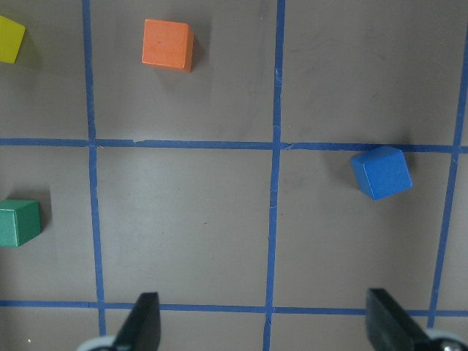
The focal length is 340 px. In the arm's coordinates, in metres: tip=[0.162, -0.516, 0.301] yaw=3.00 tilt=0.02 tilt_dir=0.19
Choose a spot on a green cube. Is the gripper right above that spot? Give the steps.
Green cube: pixel (20, 222)
Where the gripper would land: (248, 192)
Offset right in the image ~ -0.291 m
Offset up in the image ~ -0.027 m
Image right, in the arm's axes = (cos(yaw), sin(yaw)) = (cos(3.00), sin(3.00)) = (-0.990, 0.141)
Image up, in the arm's axes = (-sin(yaw), cos(yaw)) = (-0.141, -0.990)
Move = offset right * image right + offset up * image up = -0.291 * (-0.990, 0.141) + (-0.027) * (-0.141, -0.990) = (0.292, -0.014) m
New position = tip + move = (0.162, -0.516) + (0.292, -0.014) = (0.454, -0.530) m
Distance to move = sqrt(0.292**2 + (-0.014)**2) = 0.292 m
Lined up (within 0.02 m)? 0.292 >= 0.02, so no
